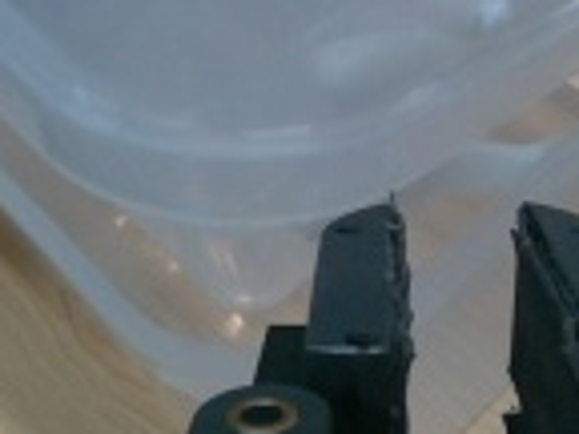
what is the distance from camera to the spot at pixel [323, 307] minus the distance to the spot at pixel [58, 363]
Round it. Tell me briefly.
Something like -19cm.
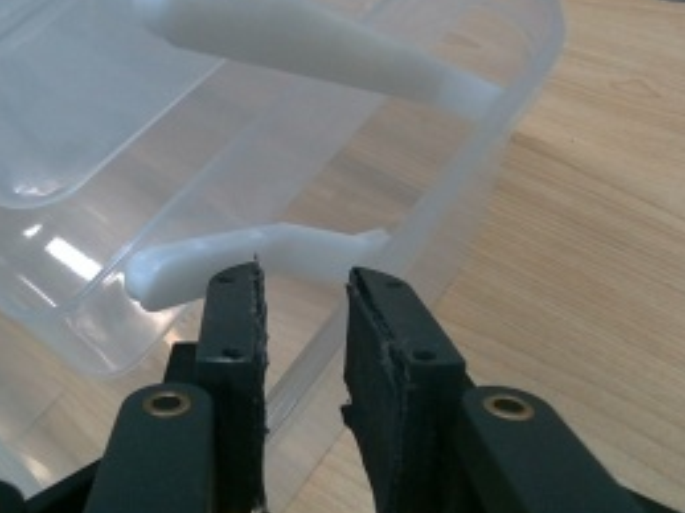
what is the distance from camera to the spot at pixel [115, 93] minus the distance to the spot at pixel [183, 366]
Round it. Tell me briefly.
Something like 21cm.
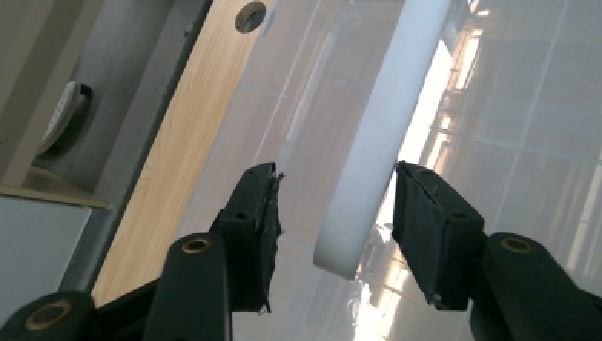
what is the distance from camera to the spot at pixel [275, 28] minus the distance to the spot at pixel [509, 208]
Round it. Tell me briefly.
Something like 16cm.
